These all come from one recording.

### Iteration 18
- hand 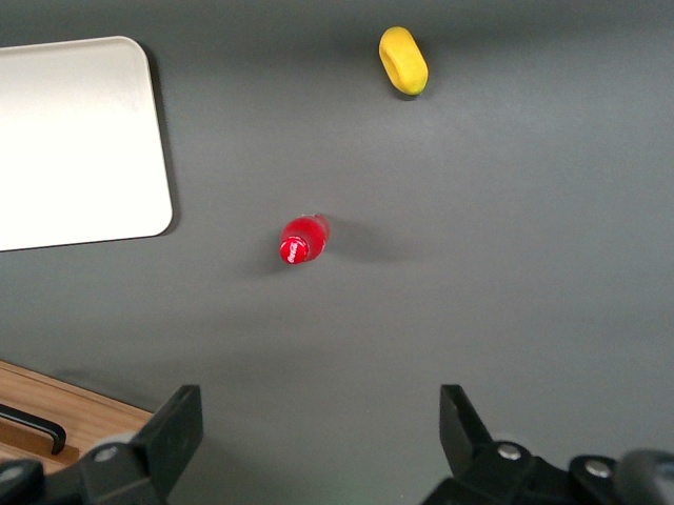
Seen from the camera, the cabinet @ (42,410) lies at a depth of 56.1 centimeters.

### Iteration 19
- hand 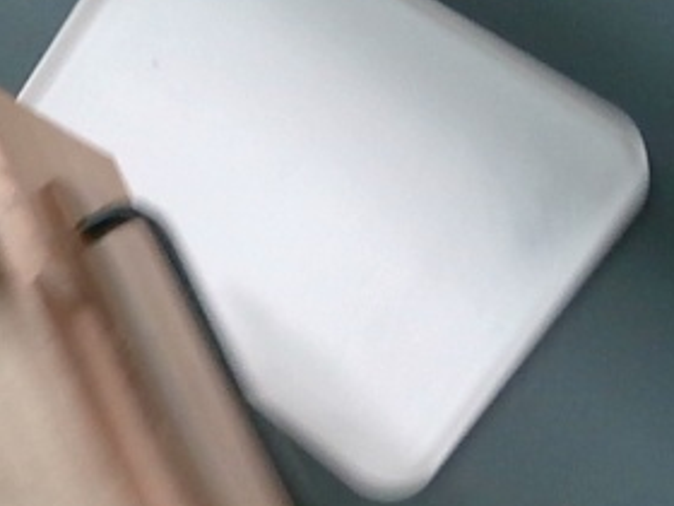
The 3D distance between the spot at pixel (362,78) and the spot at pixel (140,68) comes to 15.5 centimeters.
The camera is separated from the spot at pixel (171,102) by 63.4 centimeters.
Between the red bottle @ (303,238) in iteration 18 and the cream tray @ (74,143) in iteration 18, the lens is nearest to the red bottle.
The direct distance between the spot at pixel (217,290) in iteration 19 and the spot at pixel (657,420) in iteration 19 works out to 28.3 centimeters.
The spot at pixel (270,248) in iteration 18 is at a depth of 59.9 centimeters.
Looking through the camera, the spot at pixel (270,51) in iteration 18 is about 55.7 centimeters away.
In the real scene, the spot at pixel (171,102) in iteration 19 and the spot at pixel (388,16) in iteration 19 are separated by 15.6 centimeters, point to point.
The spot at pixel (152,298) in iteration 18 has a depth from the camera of 60.8 centimeters.
